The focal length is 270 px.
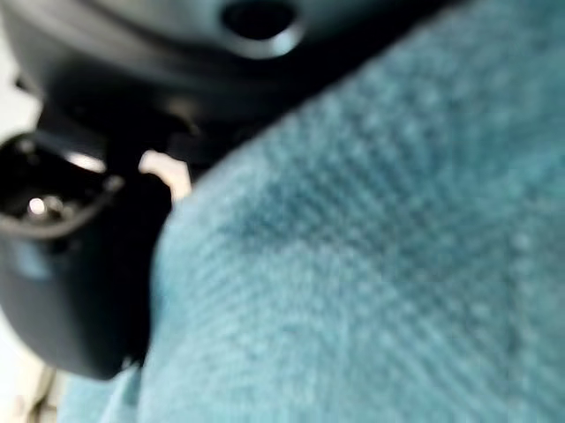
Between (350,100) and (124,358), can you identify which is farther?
(124,358)

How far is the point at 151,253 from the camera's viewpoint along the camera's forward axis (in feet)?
0.264

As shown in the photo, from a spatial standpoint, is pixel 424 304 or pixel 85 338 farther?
pixel 85 338

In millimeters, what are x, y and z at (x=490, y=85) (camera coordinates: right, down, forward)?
(42, -27, 53)

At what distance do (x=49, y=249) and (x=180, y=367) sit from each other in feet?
0.149

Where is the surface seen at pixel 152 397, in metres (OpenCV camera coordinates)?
(-0.043, 0.059, 0.088)

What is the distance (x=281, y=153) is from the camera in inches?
2.54

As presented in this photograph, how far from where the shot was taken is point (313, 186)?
0.201 feet

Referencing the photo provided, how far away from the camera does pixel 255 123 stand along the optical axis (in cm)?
6.1

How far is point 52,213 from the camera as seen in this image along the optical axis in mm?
65

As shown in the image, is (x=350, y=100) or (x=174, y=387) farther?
(x=174, y=387)

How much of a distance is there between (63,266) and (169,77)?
2.02 inches

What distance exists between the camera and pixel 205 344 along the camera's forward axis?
0.067 metres

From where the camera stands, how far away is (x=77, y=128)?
0.063 metres

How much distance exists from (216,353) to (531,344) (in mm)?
60

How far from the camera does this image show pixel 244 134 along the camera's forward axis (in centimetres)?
6.4

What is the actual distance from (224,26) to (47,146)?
0.182 ft
